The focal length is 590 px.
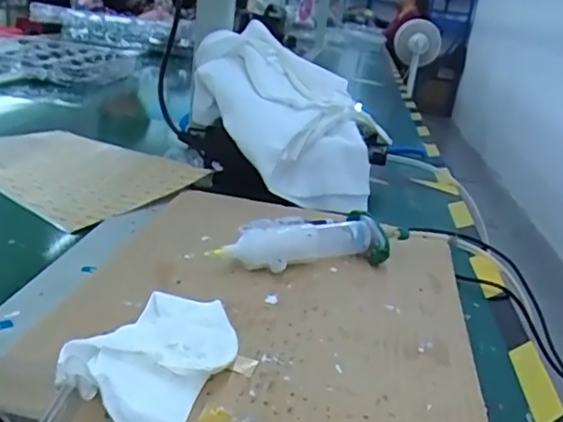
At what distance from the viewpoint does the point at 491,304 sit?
0.459m

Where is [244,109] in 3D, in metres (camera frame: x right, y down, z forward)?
(-0.037, -0.104, 0.605)

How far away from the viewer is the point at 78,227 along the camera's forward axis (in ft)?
1.639

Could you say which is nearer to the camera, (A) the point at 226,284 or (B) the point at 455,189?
(A) the point at 226,284

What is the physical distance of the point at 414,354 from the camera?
35.9 cm

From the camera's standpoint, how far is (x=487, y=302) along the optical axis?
1.507ft

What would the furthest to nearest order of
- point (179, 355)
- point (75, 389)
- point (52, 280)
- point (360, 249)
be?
point (360, 249)
point (52, 280)
point (179, 355)
point (75, 389)

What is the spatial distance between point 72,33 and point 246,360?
1.712m

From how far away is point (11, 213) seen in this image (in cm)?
51.6

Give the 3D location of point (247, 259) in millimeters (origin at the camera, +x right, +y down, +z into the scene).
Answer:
(-24, 35, 422)

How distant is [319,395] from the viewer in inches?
11.98

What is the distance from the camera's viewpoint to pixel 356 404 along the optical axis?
0.302 meters

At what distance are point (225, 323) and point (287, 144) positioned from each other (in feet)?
0.853

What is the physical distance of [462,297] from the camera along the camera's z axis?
457 millimetres

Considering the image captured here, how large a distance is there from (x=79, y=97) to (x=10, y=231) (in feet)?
2.318

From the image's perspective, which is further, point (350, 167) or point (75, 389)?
point (350, 167)

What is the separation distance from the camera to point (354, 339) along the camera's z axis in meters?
0.359

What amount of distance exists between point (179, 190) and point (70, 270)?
0.583 ft

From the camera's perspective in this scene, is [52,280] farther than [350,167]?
No

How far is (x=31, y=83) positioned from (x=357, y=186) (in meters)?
0.806

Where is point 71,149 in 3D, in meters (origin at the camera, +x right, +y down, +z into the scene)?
(-0.251, -0.073, 0.703)

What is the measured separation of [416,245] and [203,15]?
0.422 meters

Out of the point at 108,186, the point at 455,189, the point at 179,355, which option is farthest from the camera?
the point at 455,189
